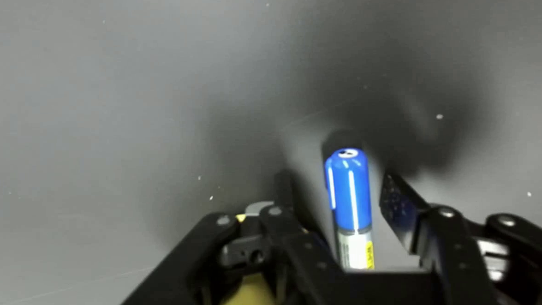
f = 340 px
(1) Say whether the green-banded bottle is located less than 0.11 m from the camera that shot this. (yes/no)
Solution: Can't see any green-banded bottle.
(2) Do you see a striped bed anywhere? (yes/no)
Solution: No.
(3) Give a pixel on the blue marker, and its distance along the optical axis in meters.
Solution: <352, 191>, 0.164 m
